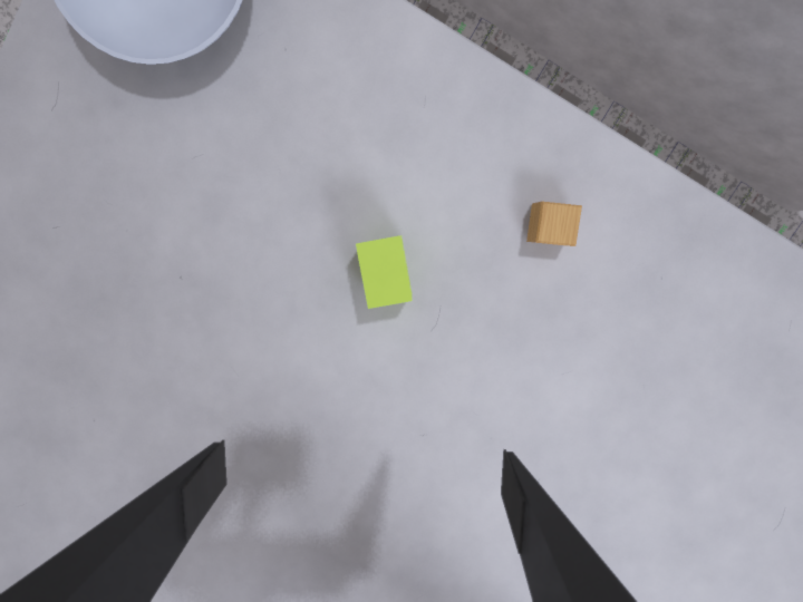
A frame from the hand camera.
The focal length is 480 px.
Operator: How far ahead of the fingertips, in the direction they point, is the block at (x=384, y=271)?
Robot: 0.157m
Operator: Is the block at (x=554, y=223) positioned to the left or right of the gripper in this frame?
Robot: right
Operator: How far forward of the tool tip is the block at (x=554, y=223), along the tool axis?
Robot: 0.178m
